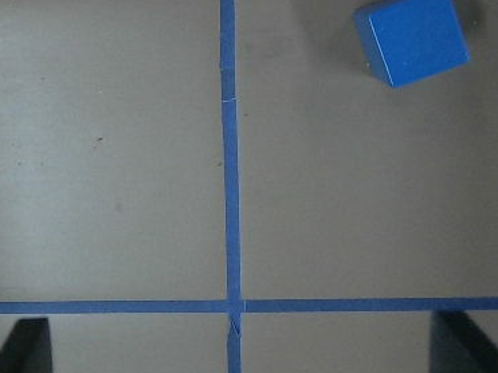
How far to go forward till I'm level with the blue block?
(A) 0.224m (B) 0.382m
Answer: (A) 0.224m
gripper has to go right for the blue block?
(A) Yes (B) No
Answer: (A) Yes
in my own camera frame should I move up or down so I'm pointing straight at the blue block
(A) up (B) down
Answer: (A) up
